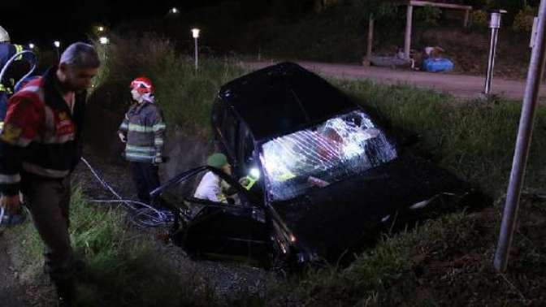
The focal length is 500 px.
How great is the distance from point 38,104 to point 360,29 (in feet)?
54.1

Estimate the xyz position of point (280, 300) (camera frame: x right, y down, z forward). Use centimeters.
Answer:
(6, 105, 361)

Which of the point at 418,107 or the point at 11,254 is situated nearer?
the point at 11,254

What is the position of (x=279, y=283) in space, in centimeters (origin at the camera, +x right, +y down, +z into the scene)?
(5, 107, 412)

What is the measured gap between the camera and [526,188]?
4.80 m

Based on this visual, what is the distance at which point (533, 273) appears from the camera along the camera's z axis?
3.28 metres

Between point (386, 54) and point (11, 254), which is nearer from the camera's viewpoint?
point (11, 254)

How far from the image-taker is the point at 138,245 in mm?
4086

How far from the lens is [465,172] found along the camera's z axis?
6027 mm

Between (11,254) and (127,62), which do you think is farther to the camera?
(127,62)

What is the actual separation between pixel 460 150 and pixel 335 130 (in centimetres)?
182

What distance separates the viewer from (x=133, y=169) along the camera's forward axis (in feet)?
22.8

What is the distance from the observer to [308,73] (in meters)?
6.47

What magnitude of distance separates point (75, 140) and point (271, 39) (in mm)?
19588

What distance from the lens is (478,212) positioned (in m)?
4.34

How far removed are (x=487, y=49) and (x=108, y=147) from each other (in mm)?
10349

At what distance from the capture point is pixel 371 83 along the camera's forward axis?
28.7ft

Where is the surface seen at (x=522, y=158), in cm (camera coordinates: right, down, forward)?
(144, 3, 289)

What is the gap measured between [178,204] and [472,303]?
9.99 ft

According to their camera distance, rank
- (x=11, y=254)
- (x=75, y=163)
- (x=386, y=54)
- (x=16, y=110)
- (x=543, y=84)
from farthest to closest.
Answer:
(x=386, y=54) → (x=543, y=84) → (x=11, y=254) → (x=75, y=163) → (x=16, y=110)

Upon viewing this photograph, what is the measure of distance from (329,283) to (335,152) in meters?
1.93

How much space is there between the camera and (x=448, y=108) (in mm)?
7051

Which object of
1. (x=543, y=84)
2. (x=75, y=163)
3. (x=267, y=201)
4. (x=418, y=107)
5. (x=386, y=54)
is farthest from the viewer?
(x=386, y=54)
